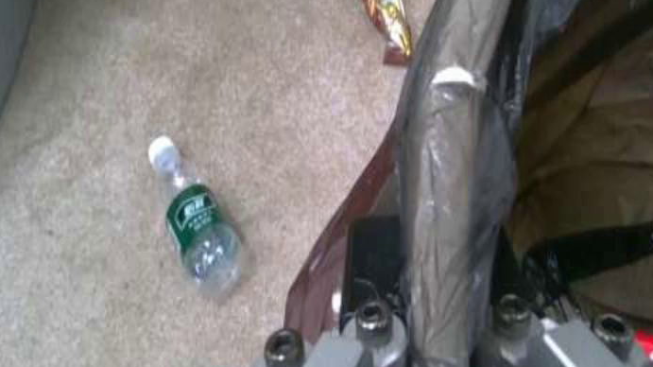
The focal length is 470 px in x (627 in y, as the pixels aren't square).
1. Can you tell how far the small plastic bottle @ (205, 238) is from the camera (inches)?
It's 20.7 inches away.
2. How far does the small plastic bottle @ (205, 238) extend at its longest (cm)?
Roughly 19.4 centimeters.
